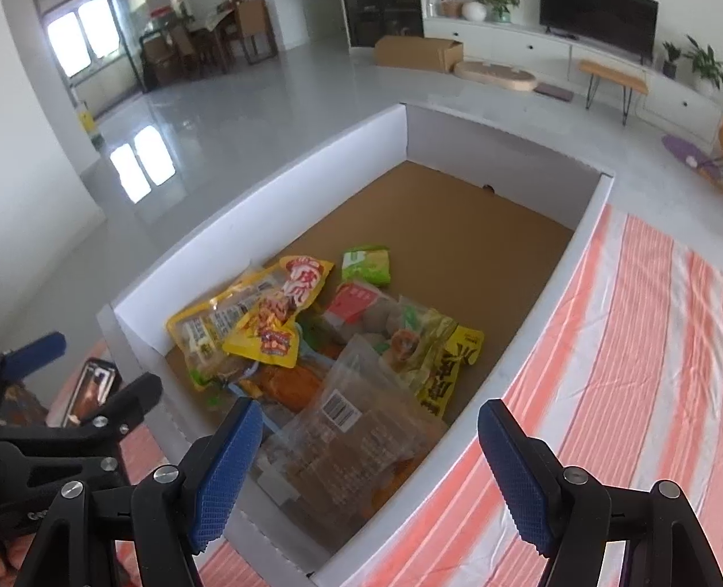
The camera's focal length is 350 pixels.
> Where in the image do you see a striped cloth, and how far from the camera (in inches)?
(659, 366), 10.4in
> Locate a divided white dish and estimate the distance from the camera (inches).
I don't see a divided white dish.
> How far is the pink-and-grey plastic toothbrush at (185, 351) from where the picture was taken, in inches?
This image doesn't seem to have a pink-and-grey plastic toothbrush in it.
